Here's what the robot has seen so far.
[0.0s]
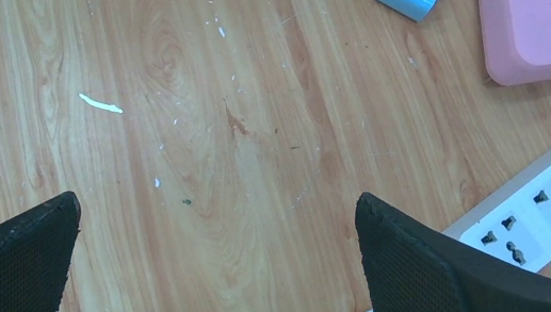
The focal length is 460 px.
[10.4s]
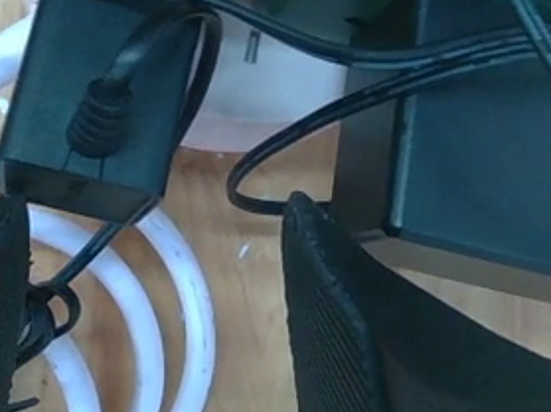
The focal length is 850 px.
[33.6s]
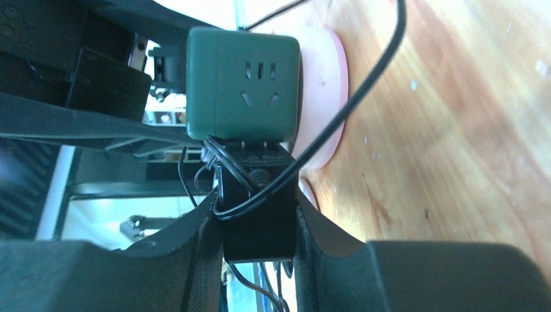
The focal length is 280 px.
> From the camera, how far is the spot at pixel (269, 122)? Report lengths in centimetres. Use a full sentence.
The range from the camera to the spot at pixel (269, 122) is 14.1 cm.
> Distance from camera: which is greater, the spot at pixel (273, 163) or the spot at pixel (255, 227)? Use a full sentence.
Of the pair the spot at pixel (273, 163) and the spot at pixel (255, 227), the one farther out is the spot at pixel (273, 163).
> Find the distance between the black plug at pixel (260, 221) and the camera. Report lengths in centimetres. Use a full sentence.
Along the camera's viewing axis, the black plug at pixel (260, 221) is 9.4 cm out.
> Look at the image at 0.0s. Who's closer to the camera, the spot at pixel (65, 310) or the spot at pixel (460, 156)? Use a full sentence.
Comparing the spot at pixel (65, 310) with the spot at pixel (460, 156), the nearer to the camera is the spot at pixel (65, 310).
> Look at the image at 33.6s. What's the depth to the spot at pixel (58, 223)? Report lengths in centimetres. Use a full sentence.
The range from the camera to the spot at pixel (58, 223) is 363.7 cm.
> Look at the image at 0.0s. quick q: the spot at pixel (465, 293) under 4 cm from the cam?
nope
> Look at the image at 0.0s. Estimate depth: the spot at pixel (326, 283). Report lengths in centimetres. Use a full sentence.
The spot at pixel (326, 283) appears at a camera distance of 32.7 cm.
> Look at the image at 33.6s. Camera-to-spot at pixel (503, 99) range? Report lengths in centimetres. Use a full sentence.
The z-distance from the camera to the spot at pixel (503, 99) is 8.1 cm.
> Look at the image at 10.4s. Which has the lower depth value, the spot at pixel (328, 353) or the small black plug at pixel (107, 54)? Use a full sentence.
Comparing how far the spot at pixel (328, 353) and the small black plug at pixel (107, 54) are from the camera, the nearer is the spot at pixel (328, 353).
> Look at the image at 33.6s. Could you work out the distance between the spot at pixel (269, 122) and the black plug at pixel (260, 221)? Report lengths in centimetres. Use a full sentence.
The distance of the spot at pixel (269, 122) from the black plug at pixel (260, 221) is about 6.1 cm.
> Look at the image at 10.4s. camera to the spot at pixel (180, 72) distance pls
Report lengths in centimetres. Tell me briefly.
The spot at pixel (180, 72) sits 12.4 cm from the camera.
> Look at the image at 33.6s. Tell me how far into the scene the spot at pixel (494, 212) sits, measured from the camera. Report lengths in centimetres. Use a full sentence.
The image puts the spot at pixel (494, 212) at a depth of 8.3 cm.
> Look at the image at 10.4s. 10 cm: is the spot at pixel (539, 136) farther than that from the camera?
yep
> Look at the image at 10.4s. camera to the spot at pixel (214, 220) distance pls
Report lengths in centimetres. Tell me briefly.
The spot at pixel (214, 220) sits 21.9 cm from the camera.
